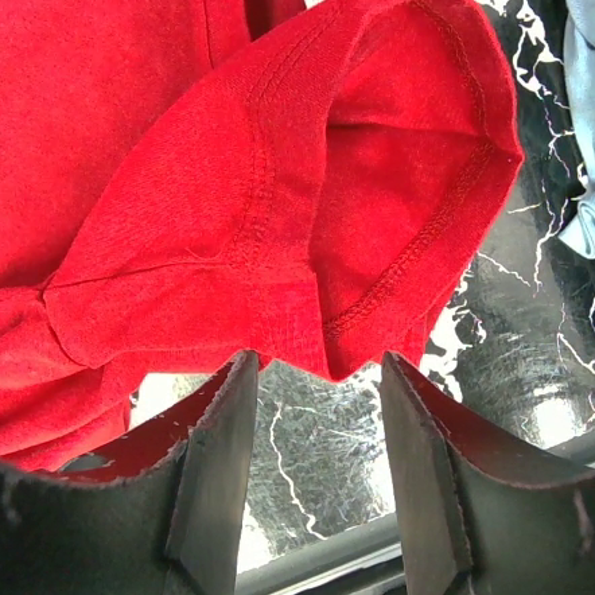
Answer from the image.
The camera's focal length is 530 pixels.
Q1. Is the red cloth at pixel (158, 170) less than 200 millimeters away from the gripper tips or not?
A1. Yes

